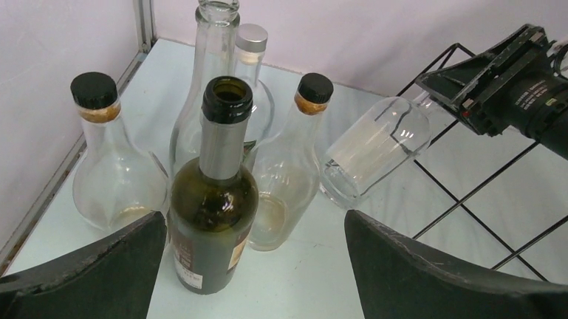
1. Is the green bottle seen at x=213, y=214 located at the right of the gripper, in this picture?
no
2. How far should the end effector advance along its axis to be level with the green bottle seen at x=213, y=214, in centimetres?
5.0
